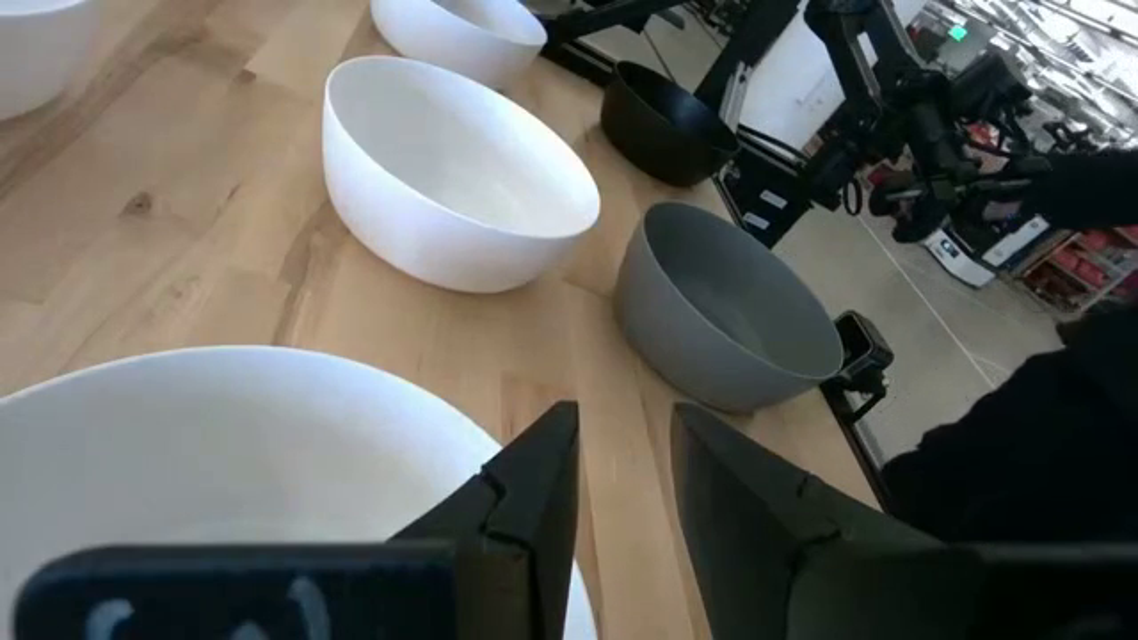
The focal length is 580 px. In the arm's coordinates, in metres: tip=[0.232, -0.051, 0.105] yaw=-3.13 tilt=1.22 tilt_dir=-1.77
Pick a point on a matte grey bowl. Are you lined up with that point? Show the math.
Matte grey bowl: pixel (729, 278)
Going straight down, the gripper lands at: (420, 626)
Offset right in the picture ≈ 0.179 m
Offset up in the picture ≈ 0.269 m
Picture right, in the arm's axes = (cos(yaw), sin(yaw)) = (cos(-3.13), sin(-3.13)) = (-1.000, -0.012)
Picture up, in the arm's axes = (-sin(yaw), cos(yaw)) = (0.012, -1.000)
Move = offset right × picture right + offset up × picture up = 0.179 × (-1.000, -0.012) + 0.269 × (0.012, -1.000) = (-0.176, -0.271) m
Target = tip + move = (0.232, -0.051) + (-0.176, -0.271) = (0.056, -0.322) m
Distance to move = √((-0.176)² + (-0.271)²) = 0.323 m
Lined up (within 0.02 m)? 0.323 ≥ 0.02, so no
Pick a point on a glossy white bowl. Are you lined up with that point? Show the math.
Glossy white bowl: pixel (452, 34)
Going straight down, the gripper lands at: (420, 626)
Offset right in the picture ≈ -0.066 m, after correcting for the viewing angle (in raw pixels, the point is right of the landing spot)
Offset up in the picture ≈ 0.395 m
Picture right, in the arm's axes = (cos(yaw), sin(yaw)) = (cos(-3.13), sin(-3.13)) = (-1.000, -0.012)
Picture up, in the arm's axes = (-sin(yaw), cos(yaw)) = (0.012, -1.000)
Move = offset right × picture right + offset up × picture up = -0.066 × (-1.000, -0.012) + 0.395 × (0.012, -1.000) = (0.071, -0.394) m
Target = tip + move = (0.232, -0.051) + (0.071, -0.394) = (0.303, -0.445) m
Distance to move = √(0.071² + (-0.394)²) = 0.400 m
Lined up (within 0.02 m)? 0.400 ≥ 0.02, so no
